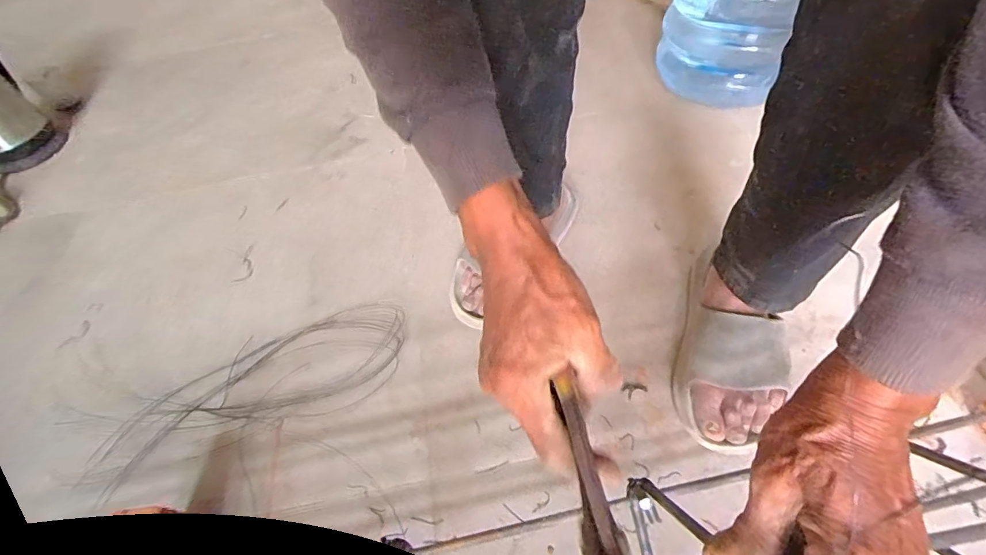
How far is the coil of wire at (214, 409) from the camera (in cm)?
57.8
